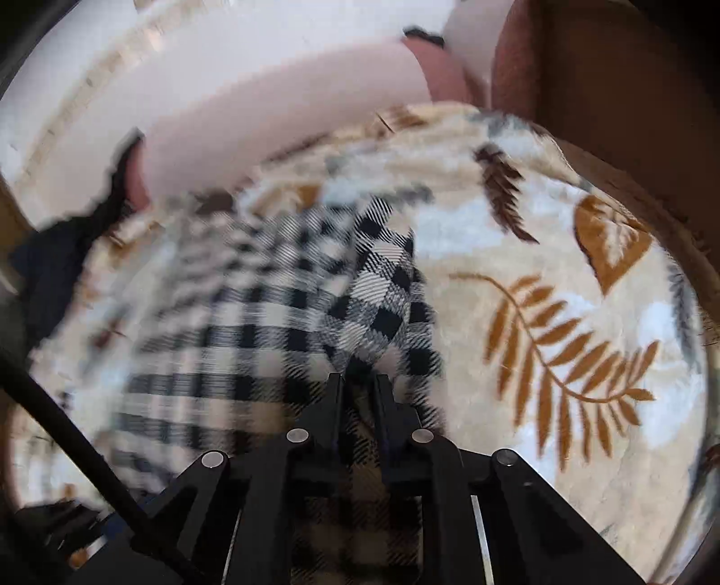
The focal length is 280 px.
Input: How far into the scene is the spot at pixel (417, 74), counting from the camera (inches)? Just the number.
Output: 14.8
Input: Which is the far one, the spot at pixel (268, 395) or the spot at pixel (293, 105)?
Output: spot at pixel (293, 105)
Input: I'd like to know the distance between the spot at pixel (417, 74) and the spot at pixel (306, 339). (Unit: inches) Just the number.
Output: 21.3
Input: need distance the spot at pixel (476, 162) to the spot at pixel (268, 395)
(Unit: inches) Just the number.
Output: 13.5
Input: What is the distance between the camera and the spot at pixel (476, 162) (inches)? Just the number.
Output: 11.4
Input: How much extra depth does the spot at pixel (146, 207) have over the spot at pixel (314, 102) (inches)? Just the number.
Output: 2.7
